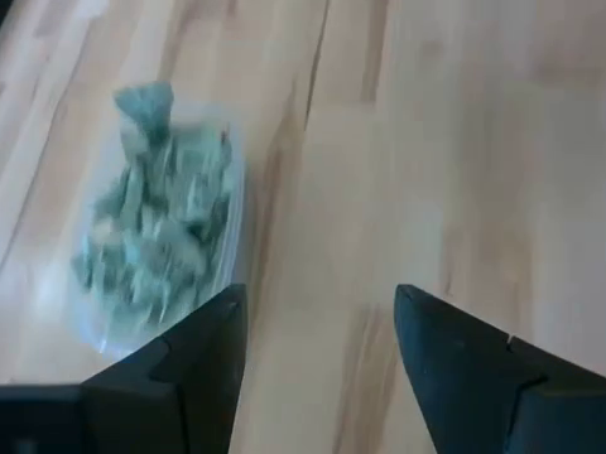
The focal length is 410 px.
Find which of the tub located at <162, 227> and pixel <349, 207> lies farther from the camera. pixel <349, 207>
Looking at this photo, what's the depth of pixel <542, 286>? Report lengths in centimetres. 20.1
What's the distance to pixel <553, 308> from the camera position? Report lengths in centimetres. 19.7
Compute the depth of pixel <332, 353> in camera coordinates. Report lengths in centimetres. 21.5
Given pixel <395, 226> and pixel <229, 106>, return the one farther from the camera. pixel <229, 106>
